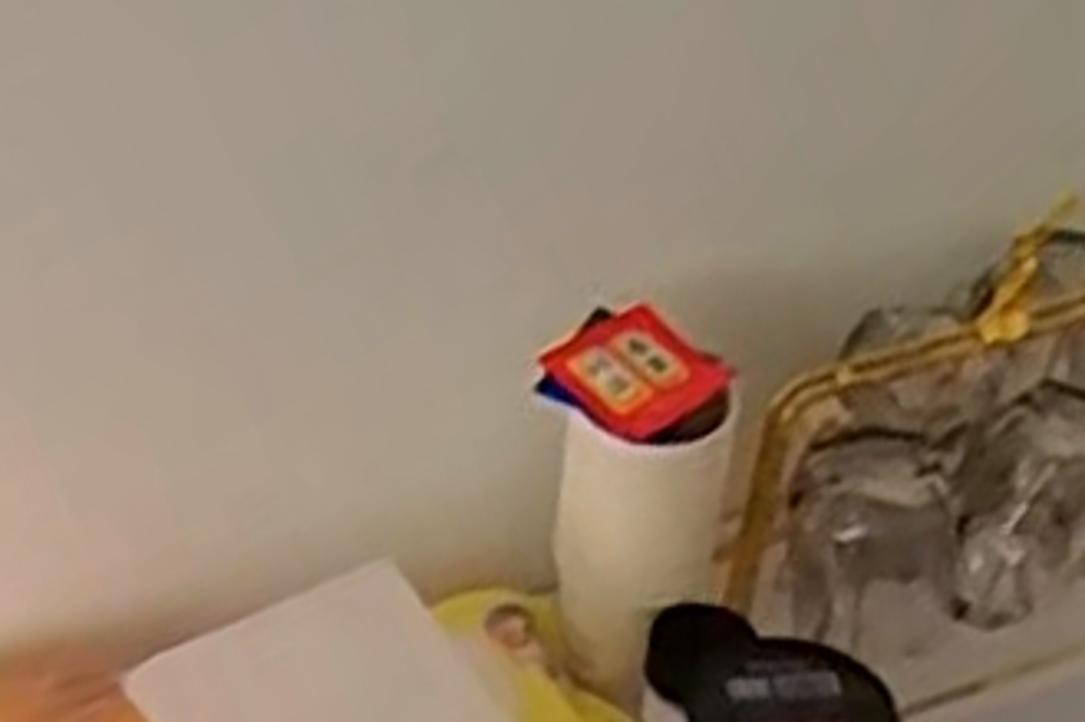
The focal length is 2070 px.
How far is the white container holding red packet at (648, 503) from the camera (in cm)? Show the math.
Edge pixels: (593, 310), (629, 703)
Real size ≈ 18.5 cm
Apparent size = √((629 − 593)² + (703 − 310)²) = 395 px
Distance = focal length × real size / apparent size = 2070 × 18.5 / 395 = 96.9 cm
